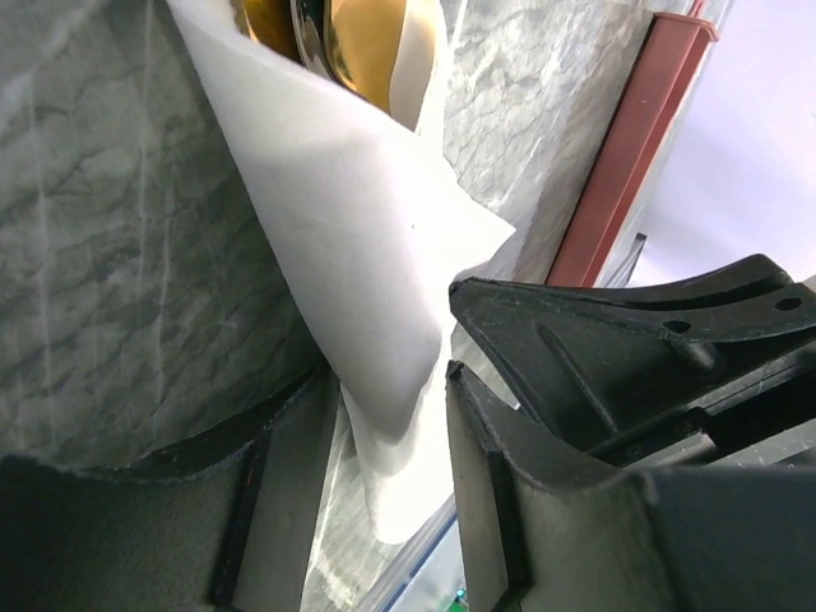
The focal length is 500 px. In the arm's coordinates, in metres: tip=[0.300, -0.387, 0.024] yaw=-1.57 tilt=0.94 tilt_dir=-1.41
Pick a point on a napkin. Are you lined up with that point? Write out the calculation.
Napkin: pixel (370, 222)
Spot straight below the gripper: (349, 346)
Error right in the image ~ -0.017 m, ignoring height (the point only appears right of the landing spot because of the viewpoint)
Error up in the image ~ 0.065 m
Image right, in the arm's axes = (cos(yaw), sin(yaw)) = (cos(-1.57), sin(-1.57)) = (0.001, -1.000)
Image up, in the arm's axes = (-sin(yaw), cos(yaw)) = (1.000, 0.001)
Move = error right * image right + error up * image up = -0.017 * (0.001, -1.000) + 0.065 * (1.000, 0.001) = (0.065, 0.017) m
Goal = tip + move = (0.300, -0.387) + (0.065, 0.017) = (0.365, -0.370) m
Length of the move = sqrt(0.065**2 + 0.017**2) = 0.067 m
Lined up (within 0.02 m)? 0.067 >= 0.02, so no
